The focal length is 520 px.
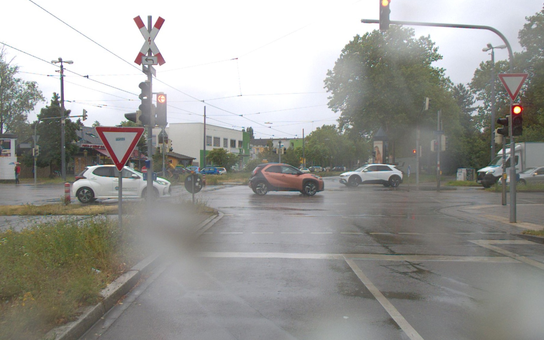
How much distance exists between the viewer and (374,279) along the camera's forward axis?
7171 millimetres

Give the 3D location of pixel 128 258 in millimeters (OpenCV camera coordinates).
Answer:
(-2191, 1281, 7831)

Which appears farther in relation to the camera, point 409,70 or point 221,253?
point 409,70

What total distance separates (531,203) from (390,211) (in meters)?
7.33

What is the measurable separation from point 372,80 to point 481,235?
144 ft

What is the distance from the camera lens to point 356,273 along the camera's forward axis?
296 inches

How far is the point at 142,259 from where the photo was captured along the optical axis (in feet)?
25.9

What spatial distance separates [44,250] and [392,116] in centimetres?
5433

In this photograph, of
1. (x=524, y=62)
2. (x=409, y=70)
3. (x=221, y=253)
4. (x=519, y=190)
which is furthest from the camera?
(x=409, y=70)

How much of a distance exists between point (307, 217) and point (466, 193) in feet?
49.6

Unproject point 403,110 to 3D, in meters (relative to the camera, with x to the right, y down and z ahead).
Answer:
(13.83, -5.98, 54.61)

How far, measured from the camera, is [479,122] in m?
14.8

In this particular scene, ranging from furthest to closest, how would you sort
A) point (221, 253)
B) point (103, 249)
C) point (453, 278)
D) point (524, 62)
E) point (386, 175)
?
point (524, 62) → point (386, 175) → point (221, 253) → point (103, 249) → point (453, 278)

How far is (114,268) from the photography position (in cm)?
683

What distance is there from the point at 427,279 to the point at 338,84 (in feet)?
176

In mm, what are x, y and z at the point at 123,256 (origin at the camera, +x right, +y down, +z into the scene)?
(-2373, 1317, 8209)

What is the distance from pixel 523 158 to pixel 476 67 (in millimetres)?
23088

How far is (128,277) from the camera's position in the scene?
657 cm

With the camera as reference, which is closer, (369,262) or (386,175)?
(369,262)

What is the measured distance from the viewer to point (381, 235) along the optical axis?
1163 cm

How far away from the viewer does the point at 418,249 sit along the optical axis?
32.2ft

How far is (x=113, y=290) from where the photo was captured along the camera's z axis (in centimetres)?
537

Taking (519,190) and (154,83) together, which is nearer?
(154,83)
